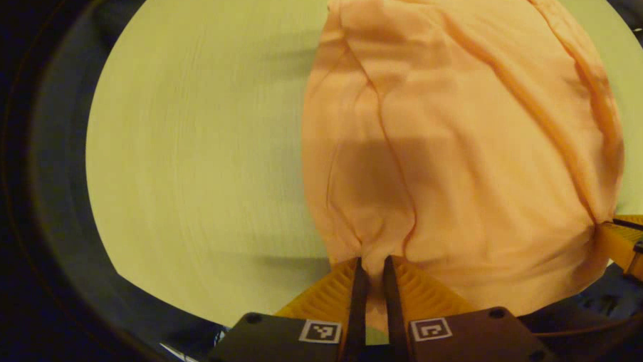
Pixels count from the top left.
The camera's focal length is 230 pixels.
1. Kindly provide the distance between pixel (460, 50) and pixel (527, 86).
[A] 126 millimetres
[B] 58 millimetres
[B] 58 millimetres
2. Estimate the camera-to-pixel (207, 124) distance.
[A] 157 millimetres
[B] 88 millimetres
[A] 157 millimetres
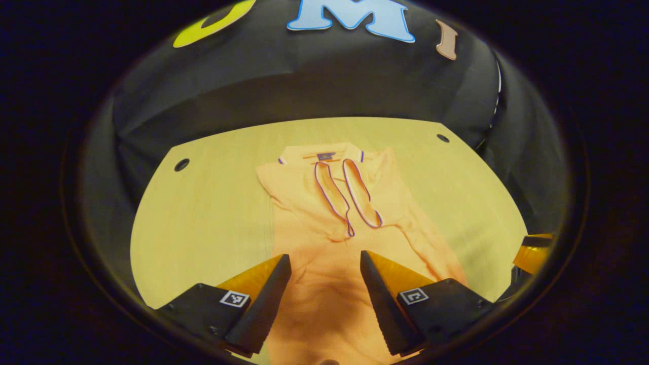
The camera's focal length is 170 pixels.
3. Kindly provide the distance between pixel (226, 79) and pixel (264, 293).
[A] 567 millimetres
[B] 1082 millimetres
[A] 567 millimetres
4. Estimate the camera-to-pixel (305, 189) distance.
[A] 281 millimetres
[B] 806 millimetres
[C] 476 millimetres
[A] 281 millimetres
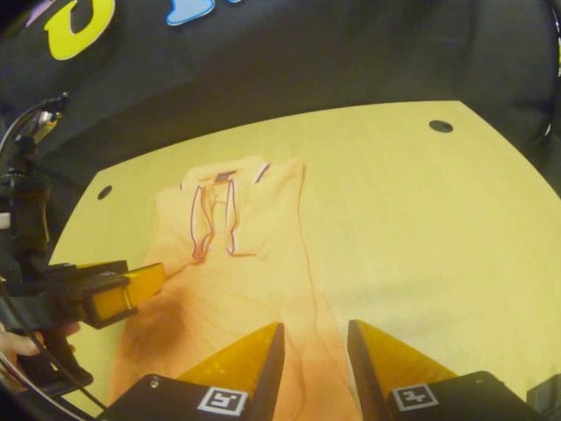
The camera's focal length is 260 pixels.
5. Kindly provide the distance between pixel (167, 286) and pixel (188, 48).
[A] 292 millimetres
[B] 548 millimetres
[B] 548 millimetres
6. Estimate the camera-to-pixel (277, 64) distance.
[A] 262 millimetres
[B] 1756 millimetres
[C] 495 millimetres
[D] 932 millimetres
[C] 495 millimetres
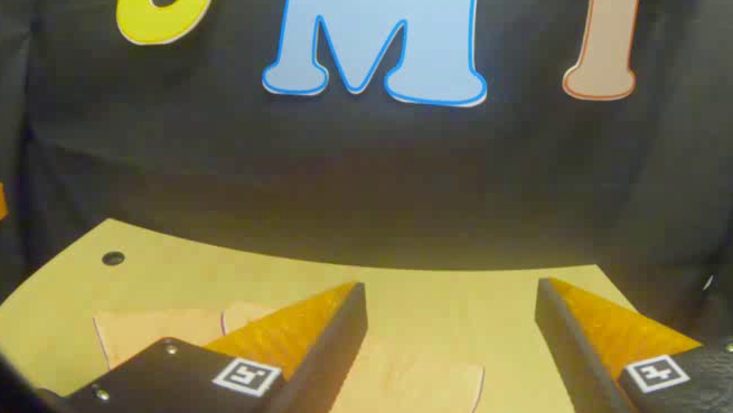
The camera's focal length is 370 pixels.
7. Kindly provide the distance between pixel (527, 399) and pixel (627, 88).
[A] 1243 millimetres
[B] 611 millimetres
[B] 611 millimetres
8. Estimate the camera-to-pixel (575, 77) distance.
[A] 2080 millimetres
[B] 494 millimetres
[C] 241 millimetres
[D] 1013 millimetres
[B] 494 millimetres
